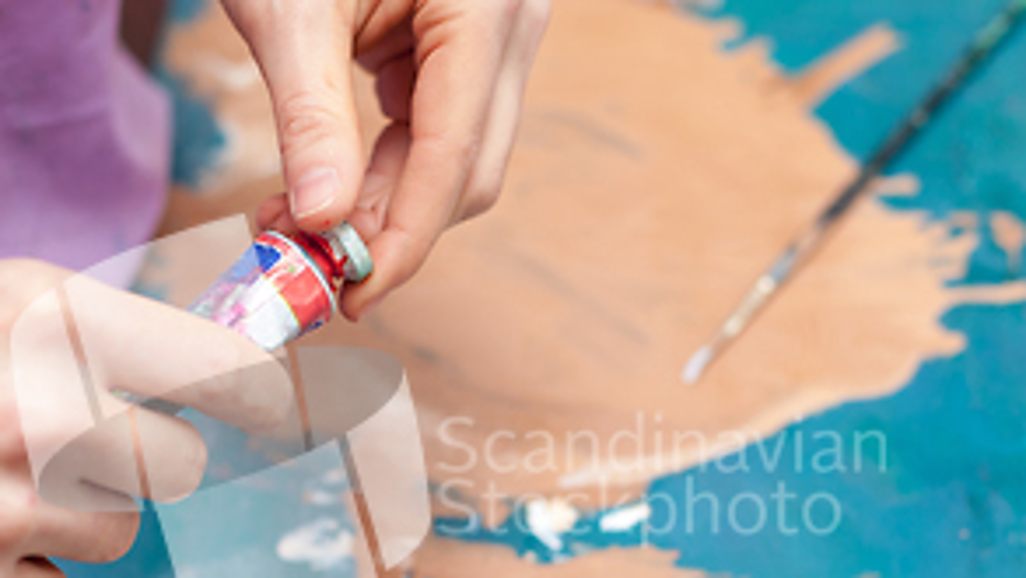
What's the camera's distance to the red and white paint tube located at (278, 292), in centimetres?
40.7 centimetres.
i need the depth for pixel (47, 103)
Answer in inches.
20.6 inches.
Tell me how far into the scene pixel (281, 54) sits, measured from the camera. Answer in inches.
17.5 inches.
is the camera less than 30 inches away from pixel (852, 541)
Yes.
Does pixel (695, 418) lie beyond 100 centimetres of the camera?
No.
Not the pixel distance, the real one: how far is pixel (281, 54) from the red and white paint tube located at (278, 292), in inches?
3.0 inches.
